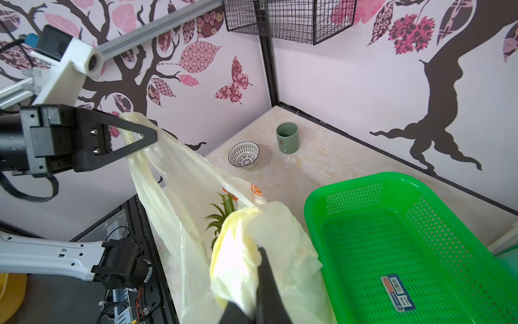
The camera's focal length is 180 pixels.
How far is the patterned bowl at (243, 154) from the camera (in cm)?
64.6
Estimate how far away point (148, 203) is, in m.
0.250
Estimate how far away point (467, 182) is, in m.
0.472
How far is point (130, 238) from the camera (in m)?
0.594
